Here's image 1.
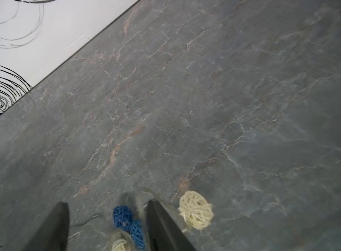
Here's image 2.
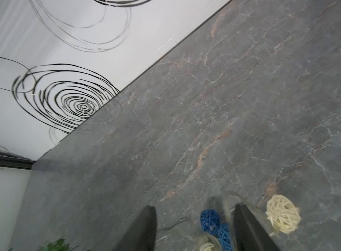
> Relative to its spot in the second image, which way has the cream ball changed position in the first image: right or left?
left
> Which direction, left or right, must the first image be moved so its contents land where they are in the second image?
right
